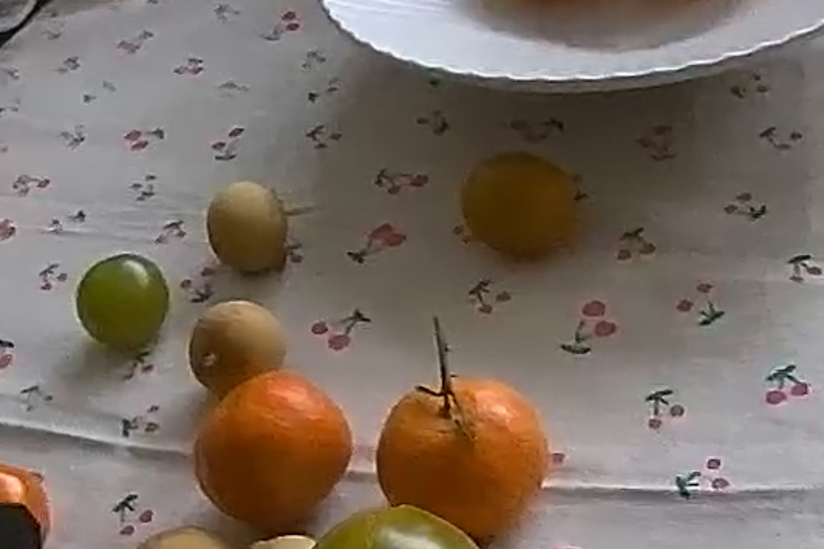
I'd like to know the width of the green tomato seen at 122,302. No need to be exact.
Approximately 1 inch
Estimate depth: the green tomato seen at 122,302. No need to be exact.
Approximately 13 inches
